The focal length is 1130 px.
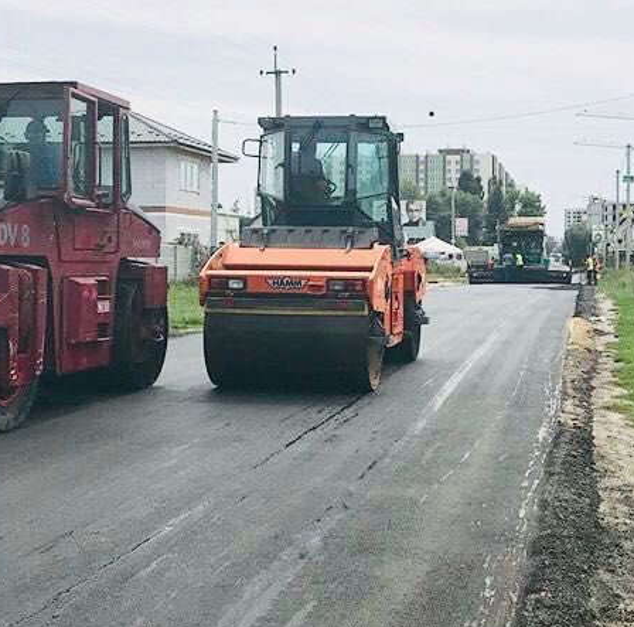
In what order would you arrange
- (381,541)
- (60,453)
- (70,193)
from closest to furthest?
(381,541) < (60,453) < (70,193)

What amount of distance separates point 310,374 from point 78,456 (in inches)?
153

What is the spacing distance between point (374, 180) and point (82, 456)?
20.2ft

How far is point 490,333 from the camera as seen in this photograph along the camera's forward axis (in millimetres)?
21202

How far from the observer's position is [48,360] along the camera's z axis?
10.4 metres

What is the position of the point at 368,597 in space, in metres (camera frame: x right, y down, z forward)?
(0.25, 1.37, 5.54)

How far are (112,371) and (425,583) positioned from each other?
7248 mm

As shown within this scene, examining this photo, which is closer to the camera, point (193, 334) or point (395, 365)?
point (395, 365)

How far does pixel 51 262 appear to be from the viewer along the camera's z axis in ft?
33.9

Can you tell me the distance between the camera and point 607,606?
17.9 ft

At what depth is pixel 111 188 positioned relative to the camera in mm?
11577

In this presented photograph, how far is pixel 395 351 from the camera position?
15.7 meters

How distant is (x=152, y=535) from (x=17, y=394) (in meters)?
3.73

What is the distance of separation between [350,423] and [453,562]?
4402 mm

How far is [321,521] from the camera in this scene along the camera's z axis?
22.8ft

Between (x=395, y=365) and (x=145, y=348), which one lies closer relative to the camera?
(x=145, y=348)

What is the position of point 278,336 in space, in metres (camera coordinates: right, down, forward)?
(-0.40, 0.23, 11.80)

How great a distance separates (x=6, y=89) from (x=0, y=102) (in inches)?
5.1

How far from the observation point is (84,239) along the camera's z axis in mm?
11016

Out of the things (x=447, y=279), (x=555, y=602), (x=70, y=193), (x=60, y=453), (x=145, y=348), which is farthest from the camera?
(x=447, y=279)

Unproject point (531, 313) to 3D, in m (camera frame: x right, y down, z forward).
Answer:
(5.27, 0.00, 27.56)

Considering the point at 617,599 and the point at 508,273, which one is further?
the point at 508,273

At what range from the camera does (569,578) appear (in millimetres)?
5864
